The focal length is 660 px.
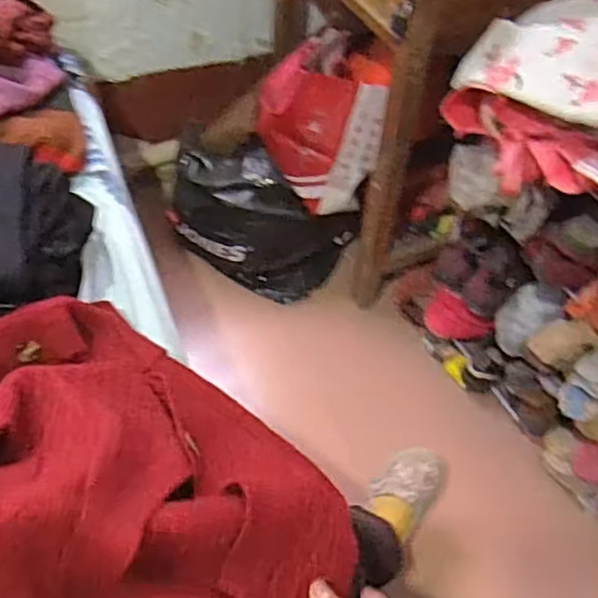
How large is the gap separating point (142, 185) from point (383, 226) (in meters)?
0.697

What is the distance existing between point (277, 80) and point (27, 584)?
3.412ft

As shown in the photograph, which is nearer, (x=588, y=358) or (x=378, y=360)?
(x=588, y=358)

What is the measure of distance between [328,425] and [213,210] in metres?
0.521

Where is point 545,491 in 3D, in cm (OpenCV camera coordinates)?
(43.9, 33.9, 122.5)

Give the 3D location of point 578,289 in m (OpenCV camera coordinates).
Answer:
(0.418, -0.016, 1.006)

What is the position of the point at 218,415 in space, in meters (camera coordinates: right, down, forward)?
(-0.080, 0.115, 0.677)

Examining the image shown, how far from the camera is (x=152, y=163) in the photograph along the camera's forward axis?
1.568 m

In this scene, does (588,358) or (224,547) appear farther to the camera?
(588,358)

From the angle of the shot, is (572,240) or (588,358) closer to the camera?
(572,240)

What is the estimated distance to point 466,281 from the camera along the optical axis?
47.66 inches

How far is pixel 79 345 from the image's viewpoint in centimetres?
68.2

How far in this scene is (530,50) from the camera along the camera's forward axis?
87.8 cm

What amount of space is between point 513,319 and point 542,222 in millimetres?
227

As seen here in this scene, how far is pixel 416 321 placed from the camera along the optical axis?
143.9 centimetres

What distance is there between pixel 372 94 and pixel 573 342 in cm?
54.3

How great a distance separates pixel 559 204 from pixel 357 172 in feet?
1.414

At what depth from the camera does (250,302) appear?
4.848 ft

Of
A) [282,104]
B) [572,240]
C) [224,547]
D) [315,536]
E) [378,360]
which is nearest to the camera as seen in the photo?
[224,547]

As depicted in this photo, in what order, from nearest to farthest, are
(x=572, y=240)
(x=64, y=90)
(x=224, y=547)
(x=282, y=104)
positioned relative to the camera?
(x=224, y=547)
(x=572, y=240)
(x=64, y=90)
(x=282, y=104)

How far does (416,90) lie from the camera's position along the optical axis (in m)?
1.054

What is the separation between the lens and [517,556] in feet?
3.996

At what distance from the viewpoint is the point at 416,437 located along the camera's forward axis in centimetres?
129.9
